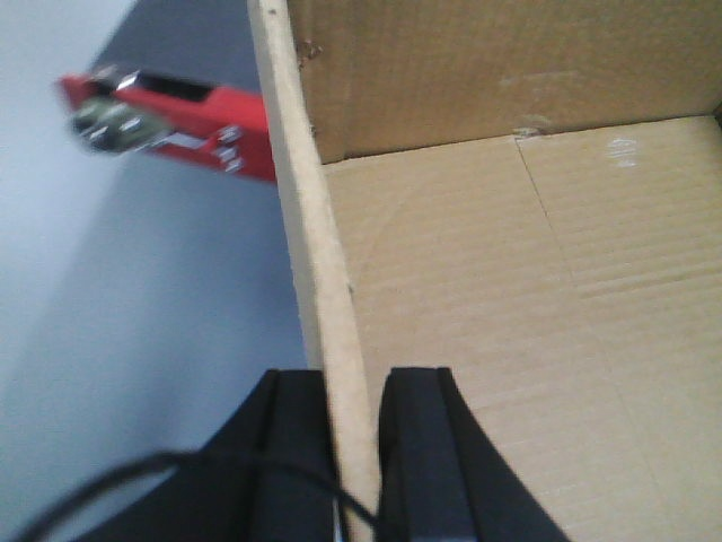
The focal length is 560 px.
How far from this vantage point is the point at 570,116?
13.69 inches

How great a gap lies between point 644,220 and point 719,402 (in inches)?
4.23

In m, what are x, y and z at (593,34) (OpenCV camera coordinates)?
(0.124, -0.107, 0.285)

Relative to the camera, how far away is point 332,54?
0.260 metres

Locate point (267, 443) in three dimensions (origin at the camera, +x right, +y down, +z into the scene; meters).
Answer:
(-0.013, 0.031, 0.087)

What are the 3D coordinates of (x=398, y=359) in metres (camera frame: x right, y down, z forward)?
(0.025, 0.058, 0.283)

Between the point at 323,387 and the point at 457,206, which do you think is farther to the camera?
the point at 457,206

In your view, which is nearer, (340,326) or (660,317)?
(340,326)

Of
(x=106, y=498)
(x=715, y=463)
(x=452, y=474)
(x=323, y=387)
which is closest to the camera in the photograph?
(x=452, y=474)

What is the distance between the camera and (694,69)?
0.326 m

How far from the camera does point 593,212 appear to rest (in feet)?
1.091

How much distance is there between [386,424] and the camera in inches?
3.83

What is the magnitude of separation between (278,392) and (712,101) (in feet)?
1.234

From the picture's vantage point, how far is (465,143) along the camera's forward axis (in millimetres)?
348

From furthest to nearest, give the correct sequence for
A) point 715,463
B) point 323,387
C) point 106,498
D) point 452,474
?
1. point 106,498
2. point 715,463
3. point 323,387
4. point 452,474

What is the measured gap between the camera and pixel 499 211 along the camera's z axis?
1.075 feet

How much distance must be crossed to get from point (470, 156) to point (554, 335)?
0.118m

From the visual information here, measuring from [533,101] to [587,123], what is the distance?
5.2 centimetres

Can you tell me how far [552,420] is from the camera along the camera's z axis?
279 mm

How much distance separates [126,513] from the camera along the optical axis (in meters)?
0.067

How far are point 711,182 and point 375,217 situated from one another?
0.214 meters

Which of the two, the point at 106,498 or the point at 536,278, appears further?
the point at 106,498

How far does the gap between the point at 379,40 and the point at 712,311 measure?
0.766 ft
